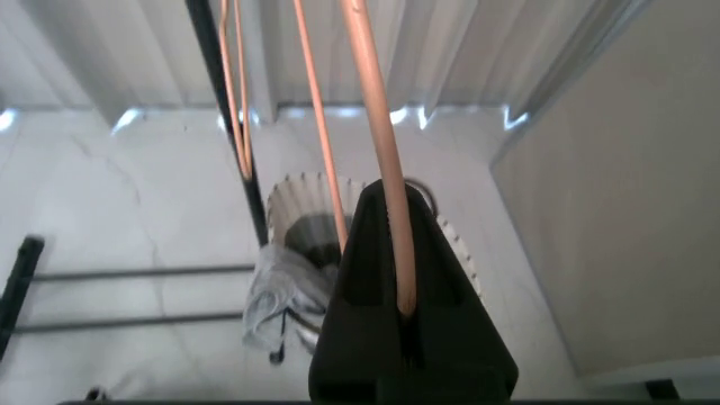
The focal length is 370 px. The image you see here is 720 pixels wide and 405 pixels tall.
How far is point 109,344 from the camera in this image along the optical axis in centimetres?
98.1

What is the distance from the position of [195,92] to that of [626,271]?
146.4 cm

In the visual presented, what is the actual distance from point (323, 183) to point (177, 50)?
0.75m

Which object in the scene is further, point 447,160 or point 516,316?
point 447,160

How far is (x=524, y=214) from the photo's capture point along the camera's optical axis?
4.121ft

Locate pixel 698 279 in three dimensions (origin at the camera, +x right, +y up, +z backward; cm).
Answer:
(74.5, -16.5, -78.0)

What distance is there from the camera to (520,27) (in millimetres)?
1211

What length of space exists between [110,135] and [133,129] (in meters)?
0.07

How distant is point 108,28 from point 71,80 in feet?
0.90

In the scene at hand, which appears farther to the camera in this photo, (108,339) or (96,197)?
(96,197)

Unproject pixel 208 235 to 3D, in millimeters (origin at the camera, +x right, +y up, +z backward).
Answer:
(-466, -103, -1164)

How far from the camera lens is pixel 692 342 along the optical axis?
0.80 m

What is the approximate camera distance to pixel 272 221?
0.75m

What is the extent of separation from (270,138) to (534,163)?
93.6 cm

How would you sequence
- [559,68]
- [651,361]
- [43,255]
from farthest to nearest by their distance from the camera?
1. [559,68]
2. [43,255]
3. [651,361]

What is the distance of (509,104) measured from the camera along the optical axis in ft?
5.01

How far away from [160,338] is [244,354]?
23.8 cm

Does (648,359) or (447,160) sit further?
(447,160)

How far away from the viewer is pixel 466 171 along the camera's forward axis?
1398 mm

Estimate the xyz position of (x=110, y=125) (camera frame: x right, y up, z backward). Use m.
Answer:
(-0.865, 0.276, -1.286)

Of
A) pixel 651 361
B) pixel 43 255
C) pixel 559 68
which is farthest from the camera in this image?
pixel 559 68

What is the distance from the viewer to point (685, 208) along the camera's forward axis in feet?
2.62

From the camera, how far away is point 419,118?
1492 mm
